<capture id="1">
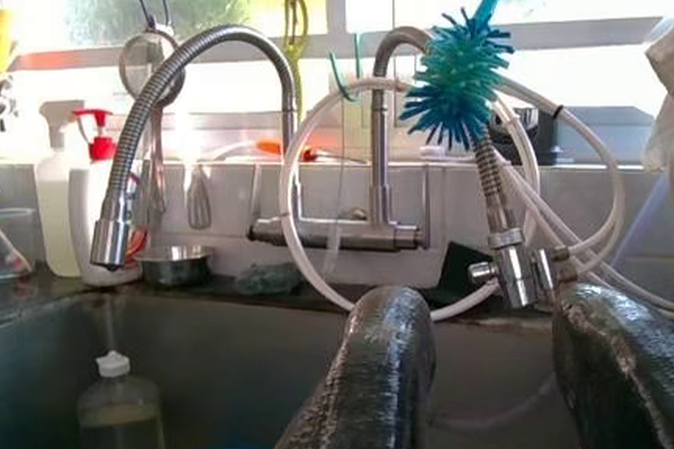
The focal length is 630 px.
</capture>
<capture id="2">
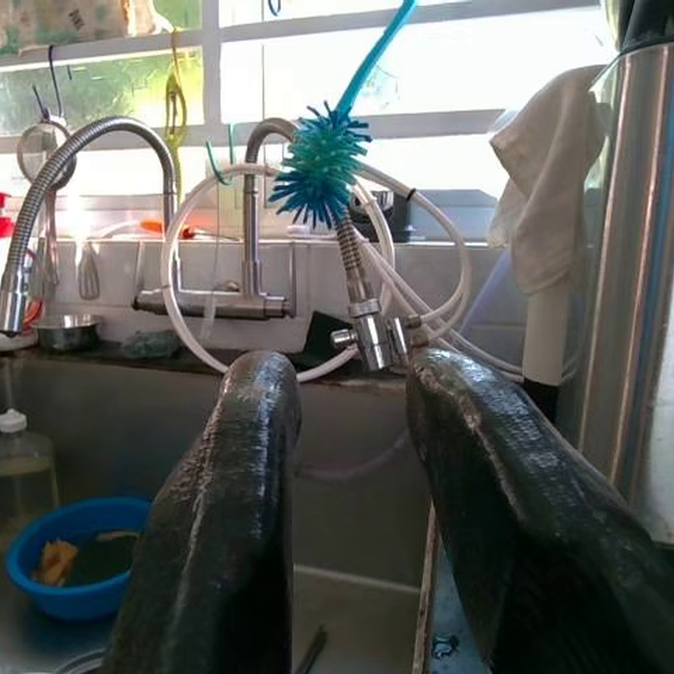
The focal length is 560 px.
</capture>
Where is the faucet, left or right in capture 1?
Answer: left
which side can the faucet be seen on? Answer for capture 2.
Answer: left
